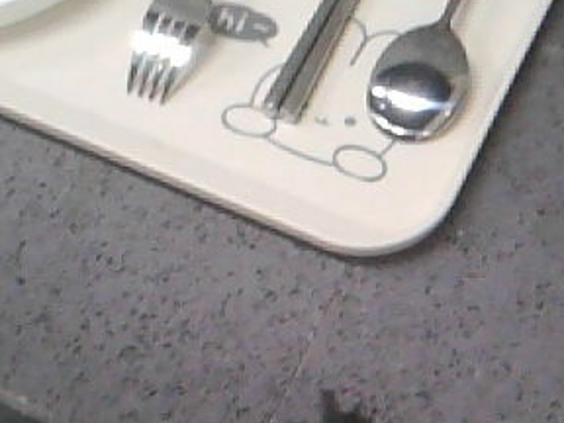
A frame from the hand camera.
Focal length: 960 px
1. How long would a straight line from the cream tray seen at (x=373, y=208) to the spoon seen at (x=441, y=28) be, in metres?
0.080 m
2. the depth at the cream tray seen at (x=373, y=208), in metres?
0.346 m
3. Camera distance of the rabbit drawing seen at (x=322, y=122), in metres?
0.369 m
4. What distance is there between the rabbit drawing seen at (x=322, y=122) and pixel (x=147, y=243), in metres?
0.082 m
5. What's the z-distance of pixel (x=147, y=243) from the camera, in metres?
0.345 m
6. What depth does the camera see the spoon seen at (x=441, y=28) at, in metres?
0.373 m
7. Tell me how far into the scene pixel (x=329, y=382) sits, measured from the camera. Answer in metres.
0.312 m
